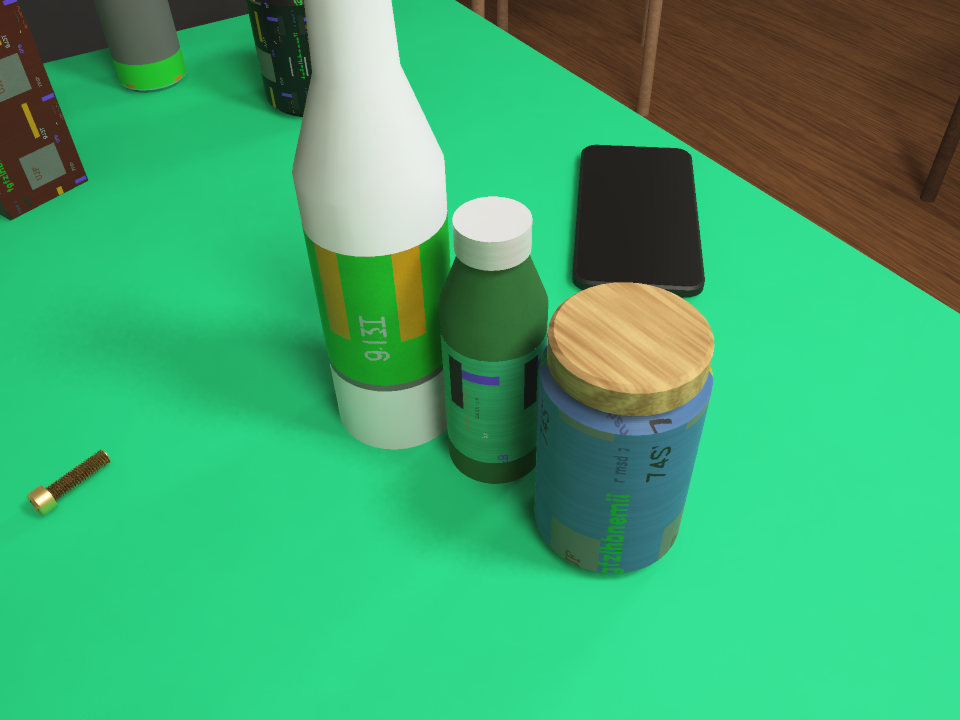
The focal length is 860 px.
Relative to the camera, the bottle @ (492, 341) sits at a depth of 33.4 cm.
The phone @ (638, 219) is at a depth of 53.2 cm.
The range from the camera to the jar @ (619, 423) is 29.4 cm.
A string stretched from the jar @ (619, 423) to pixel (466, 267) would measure 8.4 cm.
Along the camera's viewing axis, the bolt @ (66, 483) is 39.0 cm out.
